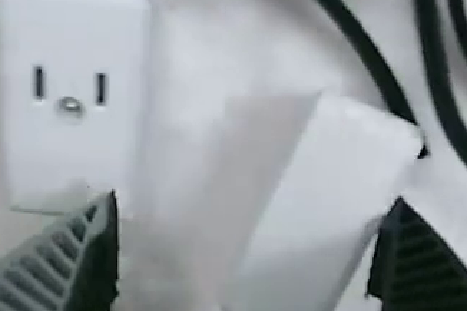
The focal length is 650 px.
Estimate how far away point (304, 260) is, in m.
0.129
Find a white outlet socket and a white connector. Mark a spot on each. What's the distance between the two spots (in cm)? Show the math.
White outlet socket: pixel (75, 49), depth ≈ 13.2 cm
White connector: pixel (354, 156), depth ≈ 12.6 cm
Gap across the image ≈ 5.9 cm
Depth gap = 13.2 − 12.6 = 0.6 cm
Total distance = √(gap across the image² + depth gap²) = √(5.9² + 0.6²) = 5.9 cm
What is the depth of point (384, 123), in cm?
12.5
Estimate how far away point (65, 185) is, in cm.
14.0
